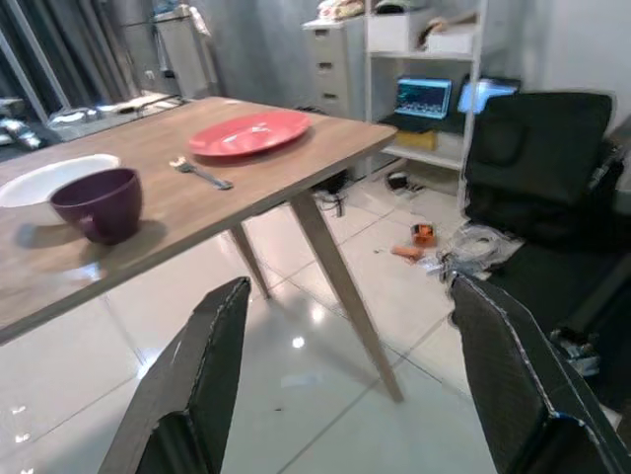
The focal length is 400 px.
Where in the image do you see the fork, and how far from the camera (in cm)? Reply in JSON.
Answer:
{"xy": [202, 175], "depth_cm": 60.6}

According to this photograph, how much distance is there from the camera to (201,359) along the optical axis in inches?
2.95

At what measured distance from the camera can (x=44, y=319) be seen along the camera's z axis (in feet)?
1.367

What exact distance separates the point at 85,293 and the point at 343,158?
37.4cm

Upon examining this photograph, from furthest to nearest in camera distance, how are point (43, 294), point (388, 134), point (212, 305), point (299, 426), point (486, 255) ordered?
point (486, 255) → point (299, 426) → point (388, 134) → point (43, 294) → point (212, 305)

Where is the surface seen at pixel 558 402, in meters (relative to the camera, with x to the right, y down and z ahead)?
(0.039, 0.028, 0.066)

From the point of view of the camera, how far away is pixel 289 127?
723mm

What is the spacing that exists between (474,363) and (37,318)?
458 millimetres

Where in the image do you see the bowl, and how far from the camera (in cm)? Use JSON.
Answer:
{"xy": [38, 179], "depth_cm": 60.4}

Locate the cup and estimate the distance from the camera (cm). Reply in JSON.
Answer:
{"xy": [97, 202], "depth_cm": 43.2}

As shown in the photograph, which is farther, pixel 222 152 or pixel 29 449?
pixel 29 449

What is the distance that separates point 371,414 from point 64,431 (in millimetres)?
785

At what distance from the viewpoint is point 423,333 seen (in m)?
1.120

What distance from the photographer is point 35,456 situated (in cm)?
97.8

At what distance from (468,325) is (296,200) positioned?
1.896 ft

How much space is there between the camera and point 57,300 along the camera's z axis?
41.4cm

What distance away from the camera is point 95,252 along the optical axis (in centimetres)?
47.3

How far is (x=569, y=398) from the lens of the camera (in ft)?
0.216

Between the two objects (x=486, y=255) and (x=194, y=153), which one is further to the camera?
(x=486, y=255)

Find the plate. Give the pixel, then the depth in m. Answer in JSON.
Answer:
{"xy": [248, 132], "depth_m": 0.752}

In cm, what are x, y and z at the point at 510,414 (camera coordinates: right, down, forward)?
(3.7, 3.5, 7.8)
